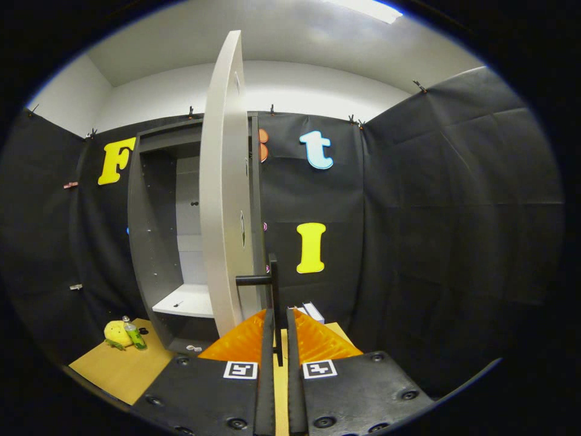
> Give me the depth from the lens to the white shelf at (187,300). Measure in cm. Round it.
~54 centimetres.
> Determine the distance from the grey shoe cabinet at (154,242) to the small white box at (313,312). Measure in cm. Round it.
~62 centimetres.
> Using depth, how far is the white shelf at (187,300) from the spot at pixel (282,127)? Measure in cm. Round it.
~109 centimetres.
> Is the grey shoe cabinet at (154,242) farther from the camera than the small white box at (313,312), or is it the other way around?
The small white box.
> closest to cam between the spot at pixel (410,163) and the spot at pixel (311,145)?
The spot at pixel (410,163).
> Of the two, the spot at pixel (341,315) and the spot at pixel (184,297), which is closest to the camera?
The spot at pixel (184,297).
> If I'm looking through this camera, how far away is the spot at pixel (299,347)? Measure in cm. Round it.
~8 centimetres.
